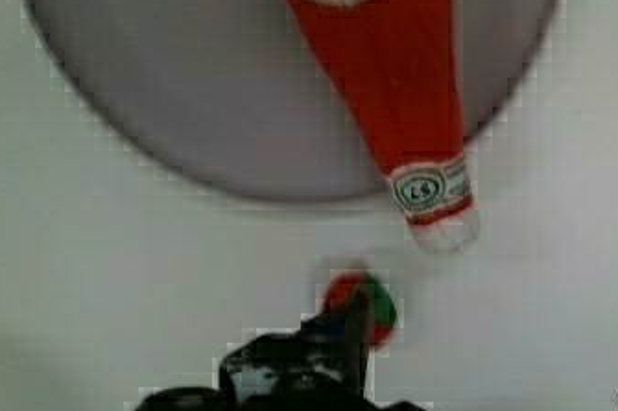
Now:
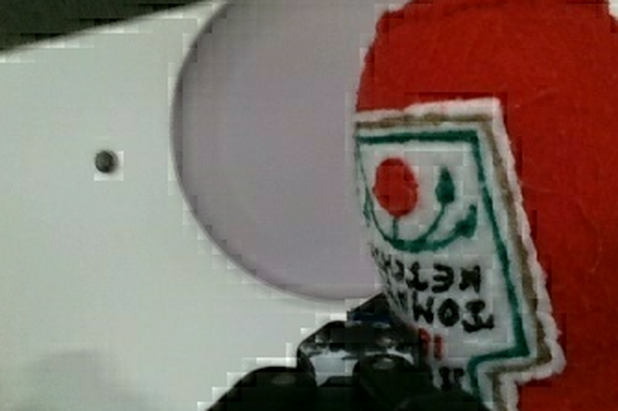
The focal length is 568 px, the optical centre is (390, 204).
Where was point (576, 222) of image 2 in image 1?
moved
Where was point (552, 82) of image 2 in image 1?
moved
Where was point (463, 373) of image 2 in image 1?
moved
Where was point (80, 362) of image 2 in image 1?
out of view
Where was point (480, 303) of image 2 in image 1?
moved
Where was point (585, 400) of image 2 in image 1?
moved
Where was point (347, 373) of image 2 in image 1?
on the gripper
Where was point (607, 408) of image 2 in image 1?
moved
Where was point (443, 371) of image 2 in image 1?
moved
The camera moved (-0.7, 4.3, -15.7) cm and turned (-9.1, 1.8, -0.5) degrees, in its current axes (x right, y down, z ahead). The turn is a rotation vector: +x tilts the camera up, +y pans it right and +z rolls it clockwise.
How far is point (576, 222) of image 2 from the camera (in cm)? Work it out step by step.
In image 1: it moved, so can't triangulate
Estimated depth ≈ 12.0 cm
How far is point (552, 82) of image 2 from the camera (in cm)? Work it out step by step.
In image 1: it moved, so can't triangulate
Estimated depth ≈ 11.4 cm
